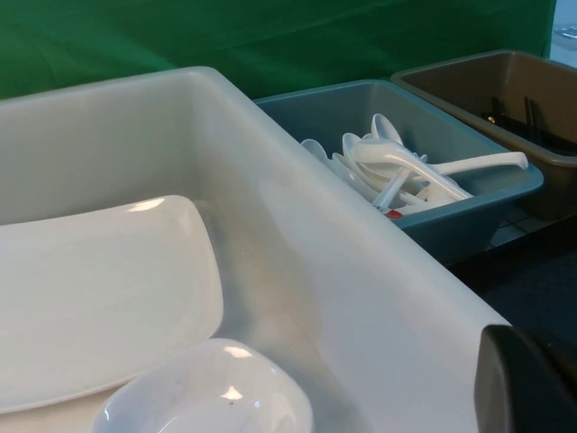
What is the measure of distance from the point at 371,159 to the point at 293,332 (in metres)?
0.188

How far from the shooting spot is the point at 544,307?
44.5cm

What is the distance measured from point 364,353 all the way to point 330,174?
0.124 metres

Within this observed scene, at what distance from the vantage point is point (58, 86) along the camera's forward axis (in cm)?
54.4

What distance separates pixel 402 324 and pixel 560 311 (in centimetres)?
21.7

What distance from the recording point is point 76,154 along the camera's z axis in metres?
0.549

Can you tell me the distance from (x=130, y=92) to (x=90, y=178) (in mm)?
98

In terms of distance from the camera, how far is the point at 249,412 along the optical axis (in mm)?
361

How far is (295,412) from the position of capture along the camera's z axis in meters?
0.336

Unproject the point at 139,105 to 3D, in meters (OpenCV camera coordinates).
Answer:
(-0.148, -0.111, 0.553)

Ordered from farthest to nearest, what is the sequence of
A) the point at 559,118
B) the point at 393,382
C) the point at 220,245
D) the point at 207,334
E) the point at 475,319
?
the point at 559,118, the point at 220,245, the point at 207,334, the point at 393,382, the point at 475,319

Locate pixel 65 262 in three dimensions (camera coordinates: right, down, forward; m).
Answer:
(-0.209, 0.043, 0.525)

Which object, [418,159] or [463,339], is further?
[418,159]

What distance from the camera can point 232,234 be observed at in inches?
21.99

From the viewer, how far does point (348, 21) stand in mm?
653

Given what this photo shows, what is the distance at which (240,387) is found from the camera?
0.372 meters

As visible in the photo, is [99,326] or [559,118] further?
[559,118]

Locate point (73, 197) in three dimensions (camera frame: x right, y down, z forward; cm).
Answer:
(-21.8, -1.9, 56.8)

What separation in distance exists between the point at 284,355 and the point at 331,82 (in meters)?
0.385

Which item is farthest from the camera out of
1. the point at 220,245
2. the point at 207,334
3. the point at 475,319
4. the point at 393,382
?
the point at 220,245

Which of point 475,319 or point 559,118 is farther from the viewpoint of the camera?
point 559,118

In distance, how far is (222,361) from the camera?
37.9 cm

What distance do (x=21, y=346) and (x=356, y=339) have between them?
26.9cm
